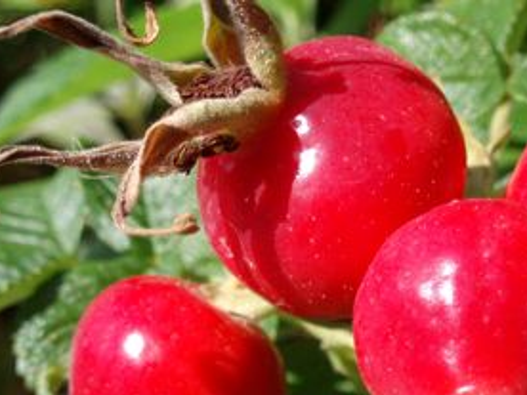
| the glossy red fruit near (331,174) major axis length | 0.024 meters. |
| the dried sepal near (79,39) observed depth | 0.170 meters. |
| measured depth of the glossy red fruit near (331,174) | 0.171 meters. |
